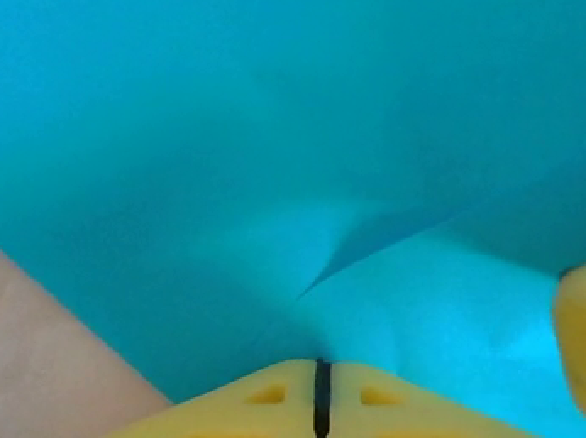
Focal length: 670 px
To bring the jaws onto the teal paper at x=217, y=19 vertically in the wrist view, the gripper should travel 5.1cm up.
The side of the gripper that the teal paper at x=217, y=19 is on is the left.
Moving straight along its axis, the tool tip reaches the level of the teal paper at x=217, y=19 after 1.2cm.
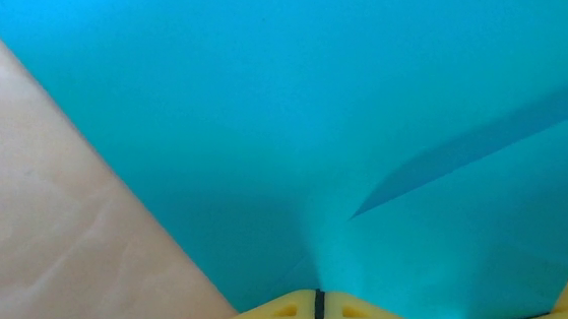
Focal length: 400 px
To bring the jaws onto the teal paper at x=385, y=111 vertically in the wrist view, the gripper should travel 4.2cm up.
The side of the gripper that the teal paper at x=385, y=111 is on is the right.
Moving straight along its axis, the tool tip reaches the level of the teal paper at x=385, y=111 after 2.2cm.
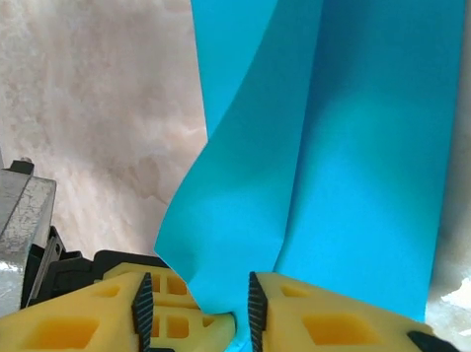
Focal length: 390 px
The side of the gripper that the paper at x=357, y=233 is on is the right.
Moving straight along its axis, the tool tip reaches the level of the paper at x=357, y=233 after 2.8cm.
